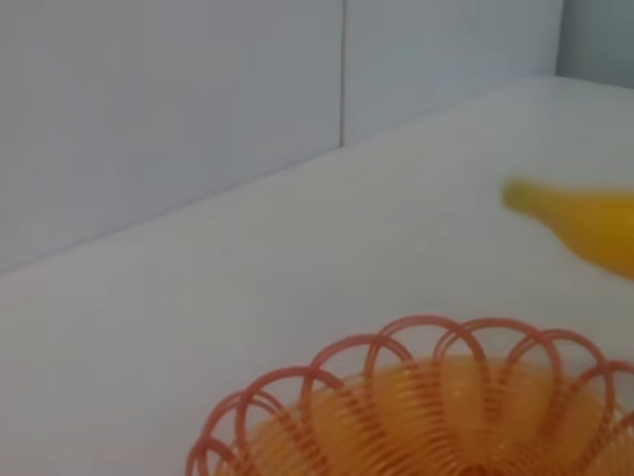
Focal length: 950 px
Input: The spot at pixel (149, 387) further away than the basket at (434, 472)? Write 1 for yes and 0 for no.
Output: 1
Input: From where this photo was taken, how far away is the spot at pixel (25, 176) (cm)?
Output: 51.1 centimetres
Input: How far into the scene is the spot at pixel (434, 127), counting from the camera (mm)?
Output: 786 millimetres
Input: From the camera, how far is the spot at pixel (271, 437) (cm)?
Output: 36.2 centimetres
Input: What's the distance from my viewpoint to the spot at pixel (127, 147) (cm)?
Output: 55.8 centimetres
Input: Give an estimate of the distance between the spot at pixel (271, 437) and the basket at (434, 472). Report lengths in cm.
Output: 6.2 centimetres
